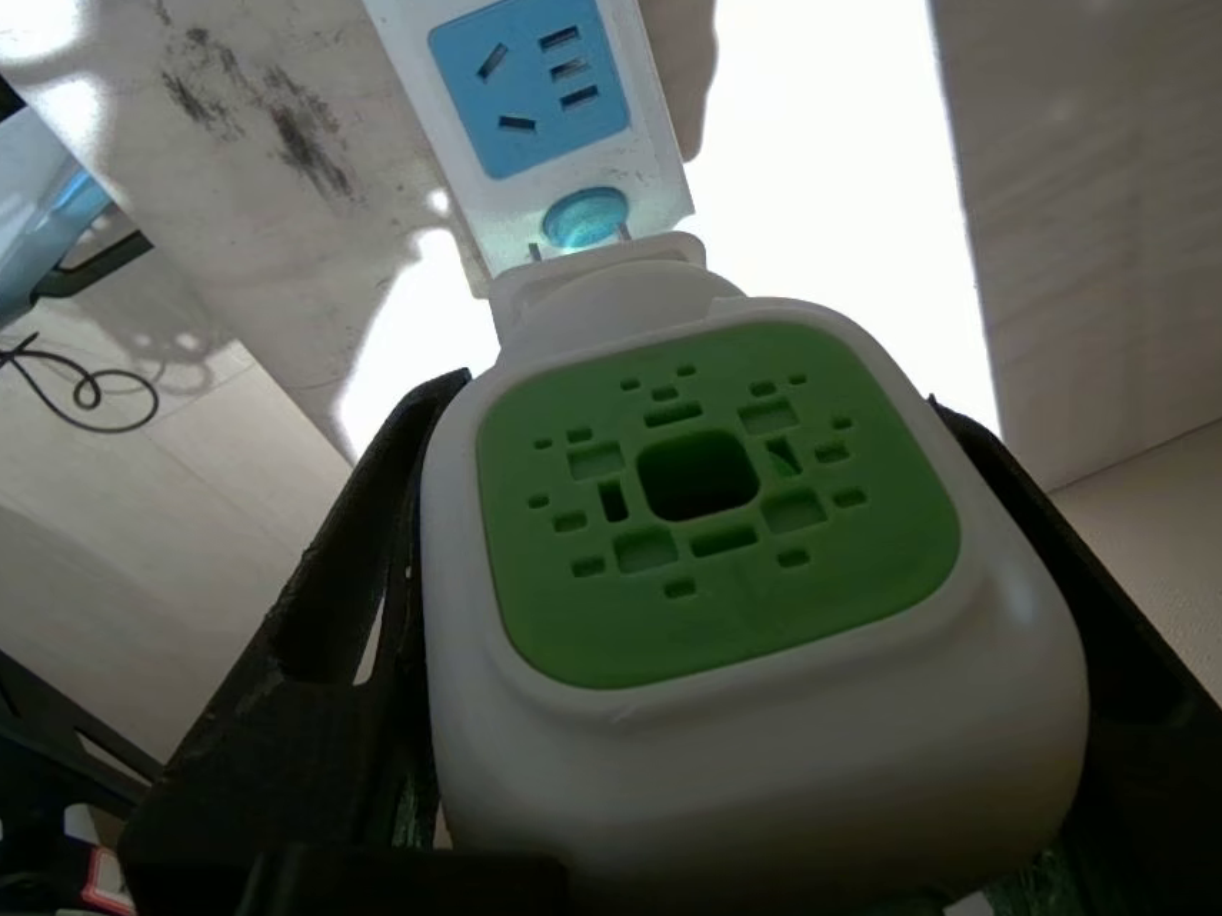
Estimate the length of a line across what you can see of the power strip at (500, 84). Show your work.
Actual size ≈ 5.1 cm
Edge pixels: (415, 108), (647, 43)
Size in the image = √((647 - 415)² + (108 - 43)²) = 241 px
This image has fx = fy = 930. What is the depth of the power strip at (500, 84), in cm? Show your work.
Distance = focal length · actual size / size in the image = 930 · 5.1 / 241 = 19.7 cm
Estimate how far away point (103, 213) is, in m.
0.792
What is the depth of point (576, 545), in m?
0.077
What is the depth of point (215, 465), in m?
1.220
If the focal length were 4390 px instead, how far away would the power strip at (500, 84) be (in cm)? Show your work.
Distance = focal length · actual size / size in the image = 4390 · 5.1 / 241 = 92.9 cm
